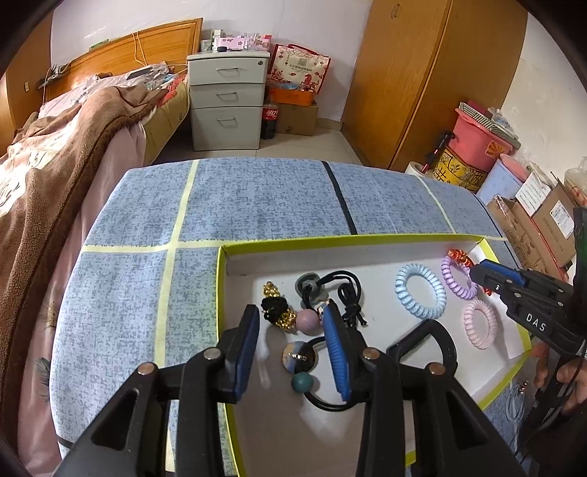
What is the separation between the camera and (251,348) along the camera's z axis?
90mm

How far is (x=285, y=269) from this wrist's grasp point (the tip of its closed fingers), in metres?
0.037

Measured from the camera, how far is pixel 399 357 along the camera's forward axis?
11.9cm

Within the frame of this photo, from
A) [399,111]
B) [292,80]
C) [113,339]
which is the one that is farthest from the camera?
[292,80]

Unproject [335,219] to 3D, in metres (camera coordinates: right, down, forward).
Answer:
(0.043, -0.031, 0.206)

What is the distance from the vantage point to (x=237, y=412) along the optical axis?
0.337ft

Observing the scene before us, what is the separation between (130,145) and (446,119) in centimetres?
121.7

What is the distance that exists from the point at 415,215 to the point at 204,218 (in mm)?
225

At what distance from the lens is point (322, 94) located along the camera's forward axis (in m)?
1.322

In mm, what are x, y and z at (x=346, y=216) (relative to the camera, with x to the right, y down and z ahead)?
(54, -35, 210)

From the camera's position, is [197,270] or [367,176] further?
[367,176]

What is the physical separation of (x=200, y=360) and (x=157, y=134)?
906mm

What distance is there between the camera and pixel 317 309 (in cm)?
14.4

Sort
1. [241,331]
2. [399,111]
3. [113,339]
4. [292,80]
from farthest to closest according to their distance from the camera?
1. [292,80]
2. [399,111]
3. [113,339]
4. [241,331]

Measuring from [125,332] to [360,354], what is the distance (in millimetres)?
145

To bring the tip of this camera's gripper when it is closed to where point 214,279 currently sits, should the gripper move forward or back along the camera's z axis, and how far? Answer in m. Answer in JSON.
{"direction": "forward", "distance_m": 0.022}

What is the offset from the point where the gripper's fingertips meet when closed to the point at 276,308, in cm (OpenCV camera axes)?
(-0.8, -0.1, 0.5)

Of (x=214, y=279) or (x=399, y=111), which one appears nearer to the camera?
(x=214, y=279)

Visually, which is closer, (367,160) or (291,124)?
(367,160)

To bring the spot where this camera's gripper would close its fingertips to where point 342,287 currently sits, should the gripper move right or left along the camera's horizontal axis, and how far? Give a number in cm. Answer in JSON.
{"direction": "right", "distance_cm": 3.6}

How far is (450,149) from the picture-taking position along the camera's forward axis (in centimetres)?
77.3

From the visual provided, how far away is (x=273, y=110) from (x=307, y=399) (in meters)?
1.386

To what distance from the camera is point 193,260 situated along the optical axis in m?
0.159

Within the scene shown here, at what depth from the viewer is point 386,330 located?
0.480ft

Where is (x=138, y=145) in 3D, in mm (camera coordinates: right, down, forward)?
(-462, -326, 517)

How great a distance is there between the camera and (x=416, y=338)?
12.7 cm

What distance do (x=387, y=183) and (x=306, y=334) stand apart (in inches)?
8.51
